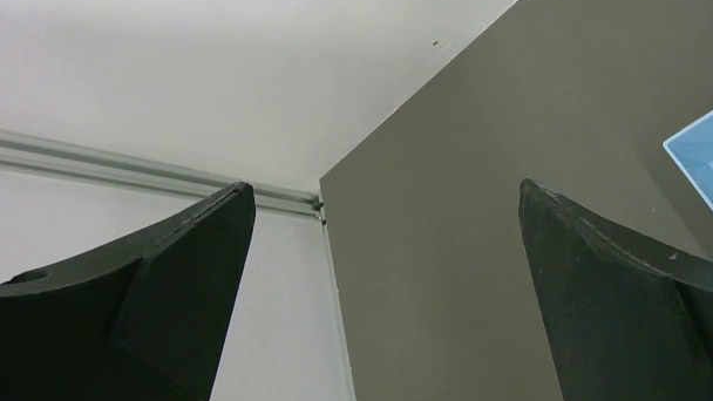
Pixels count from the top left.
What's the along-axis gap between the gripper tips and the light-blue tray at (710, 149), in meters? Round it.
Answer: 0.11 m.
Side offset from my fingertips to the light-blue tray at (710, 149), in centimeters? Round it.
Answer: Right 22 cm.
